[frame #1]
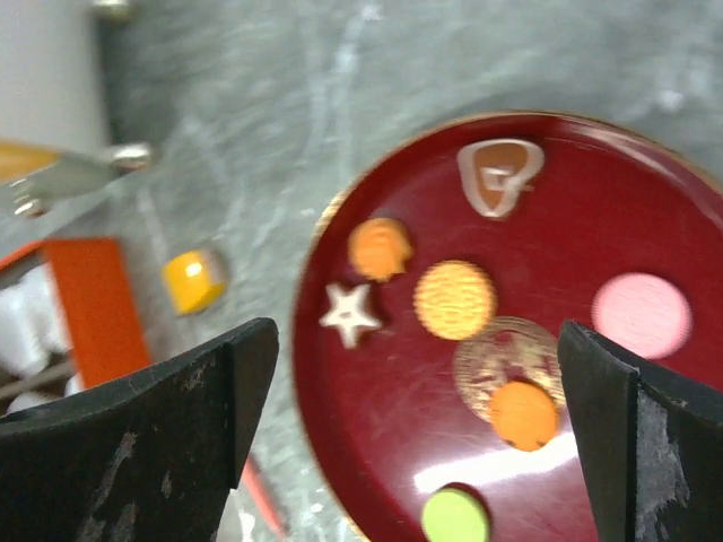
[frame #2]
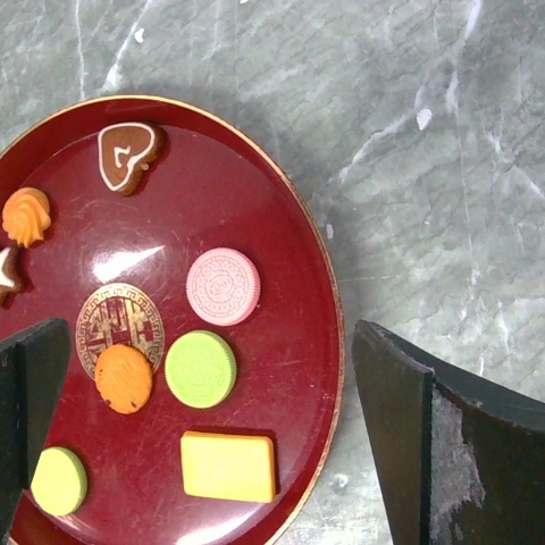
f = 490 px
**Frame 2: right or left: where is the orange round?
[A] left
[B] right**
[A] left

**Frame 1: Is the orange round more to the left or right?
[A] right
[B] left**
[A] right

